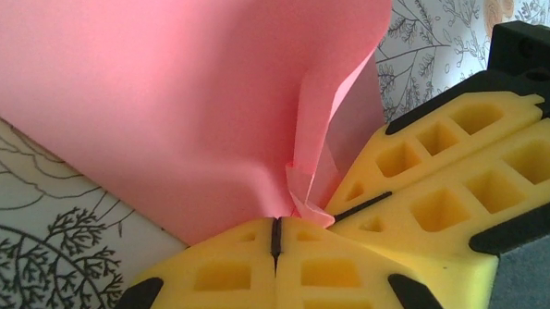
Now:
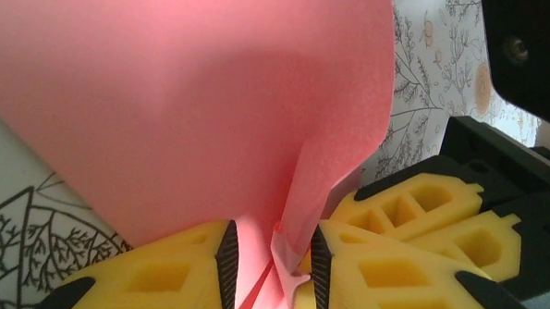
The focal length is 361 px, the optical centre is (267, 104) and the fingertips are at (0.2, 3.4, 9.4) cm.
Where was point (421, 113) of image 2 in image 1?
[424, 52]
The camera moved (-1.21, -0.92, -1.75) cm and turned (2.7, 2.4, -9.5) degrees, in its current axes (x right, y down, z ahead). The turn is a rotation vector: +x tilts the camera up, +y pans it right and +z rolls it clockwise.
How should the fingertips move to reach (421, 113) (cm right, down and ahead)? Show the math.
In image 1: (424, 52)
Lens distortion: small
Without the rotation = (424, 52) rotated by (-2.7, -2.4, 9.5) degrees = (411, 95)
Shift in y = 95 − 113 = -18 px
Pixels from centre = 95 − 104 = -9 px
Depth = (focal length × move down − pixels from centre × move ahead) ÷ shift = (361 × (-0.92) − (-9) × (-1.75)) ÷ (-18) = (-332.12 − 15.75) ÷ (-18) = -347.87 ÷ (-18) = 19.3 cm
Right of the camera = (x − centre x) × depth ÷ focal length = (421 − 267) × 19.3 ÷ 361 = 8.2 cm
Down from the camera = (y − centre y) × depth ÷ focal length = (113 − 104) × 19.3 ÷ 361 = 0.5 cm
From the fingertips = (right, down, depth) − fingertips = (8.2, 0.5, 19.3) − (0.2, 3.4, 9.4) = (8.0, -2.9, 9.9) cm
Between the fingers? no
